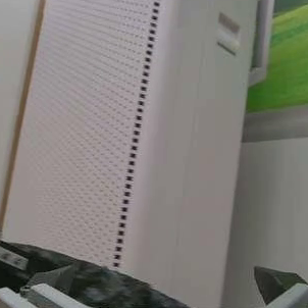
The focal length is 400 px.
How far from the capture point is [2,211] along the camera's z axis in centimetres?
110.2

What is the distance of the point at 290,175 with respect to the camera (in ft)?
3.354

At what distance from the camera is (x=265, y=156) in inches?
42.95

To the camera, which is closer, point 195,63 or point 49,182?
point 195,63

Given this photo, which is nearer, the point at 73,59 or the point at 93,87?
the point at 93,87

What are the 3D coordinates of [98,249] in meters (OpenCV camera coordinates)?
(-0.104, 0.178, 0.730)

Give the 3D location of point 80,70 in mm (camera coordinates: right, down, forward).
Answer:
(-172, -191, 936)

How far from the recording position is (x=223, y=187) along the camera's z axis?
86.0 centimetres

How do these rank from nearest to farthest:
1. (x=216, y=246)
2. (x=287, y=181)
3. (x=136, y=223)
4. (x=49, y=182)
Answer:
(x=136, y=223) < (x=216, y=246) < (x=49, y=182) < (x=287, y=181)

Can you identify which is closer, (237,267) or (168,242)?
(168,242)

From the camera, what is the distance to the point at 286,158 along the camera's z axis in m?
1.041

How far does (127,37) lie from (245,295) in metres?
0.709

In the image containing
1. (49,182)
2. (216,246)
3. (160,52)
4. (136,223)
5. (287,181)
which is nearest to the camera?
(136,223)

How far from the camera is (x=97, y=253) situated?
0.730m

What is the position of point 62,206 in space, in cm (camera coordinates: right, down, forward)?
(-19.9, 11.5, 86.1)

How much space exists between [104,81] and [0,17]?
2.642 ft

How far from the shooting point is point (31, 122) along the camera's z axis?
1.082m

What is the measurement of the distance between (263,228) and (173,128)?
44.8 centimetres

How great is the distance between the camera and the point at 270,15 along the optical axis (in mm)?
1193

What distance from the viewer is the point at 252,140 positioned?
1136 millimetres

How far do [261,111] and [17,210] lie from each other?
2.350ft

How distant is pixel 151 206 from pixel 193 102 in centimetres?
22.9

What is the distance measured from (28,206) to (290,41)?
0.827 m
